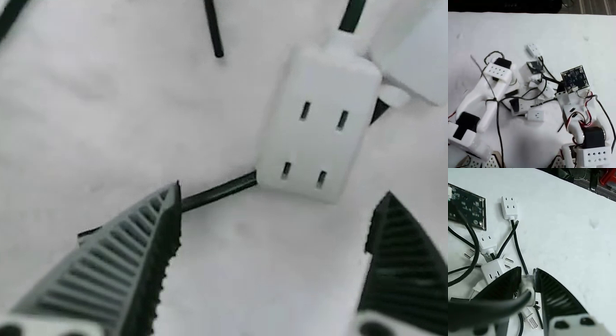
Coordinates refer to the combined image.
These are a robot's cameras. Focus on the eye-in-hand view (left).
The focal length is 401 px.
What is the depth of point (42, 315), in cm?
7.7
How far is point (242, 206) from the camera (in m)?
0.170
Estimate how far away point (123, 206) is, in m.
0.170
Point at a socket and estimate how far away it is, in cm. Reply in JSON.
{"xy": [315, 128], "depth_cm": 14.0}
